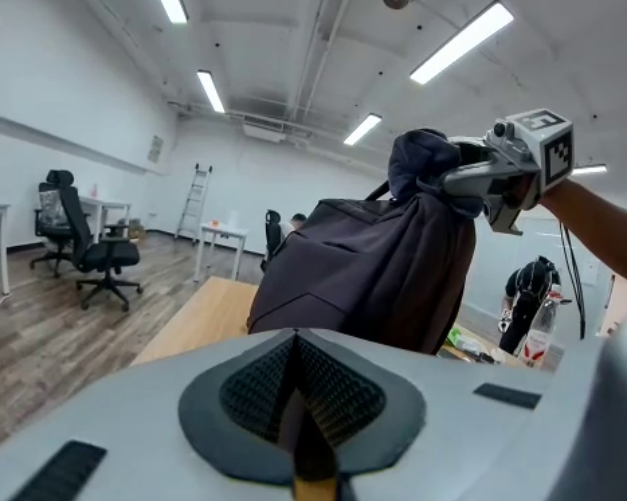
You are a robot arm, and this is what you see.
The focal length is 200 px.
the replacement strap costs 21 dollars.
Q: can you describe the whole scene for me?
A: it's a big white room with a wood-look floor, long ceiling lights, some desks and black office chairs, and a ladder against the back wall. a dark backpack sits on a wooden table up close, with a hand-held gripper on an arm reaching in at its top. someone dressed in dark clothes is leaning over on the right, near a clear plastic bottle.
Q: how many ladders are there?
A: just one
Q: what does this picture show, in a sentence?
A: a wrist-camera view of a dark bag on a wooden table in an office-like room, with another gripper at the top of the bag.
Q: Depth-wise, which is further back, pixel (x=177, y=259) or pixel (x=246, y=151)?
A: pixel (x=246, y=151)
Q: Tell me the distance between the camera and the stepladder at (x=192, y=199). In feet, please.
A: 13.8
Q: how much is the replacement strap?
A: the replacement strap is 21 dollars.
